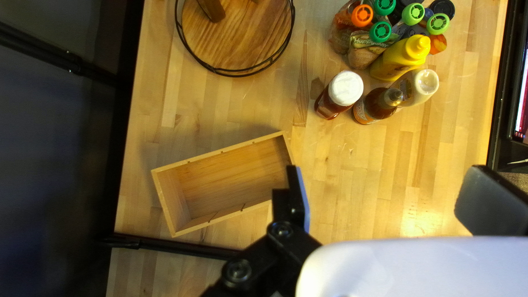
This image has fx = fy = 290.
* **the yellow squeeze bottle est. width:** 5.6 cm
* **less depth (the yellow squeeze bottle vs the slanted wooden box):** the yellow squeeze bottle
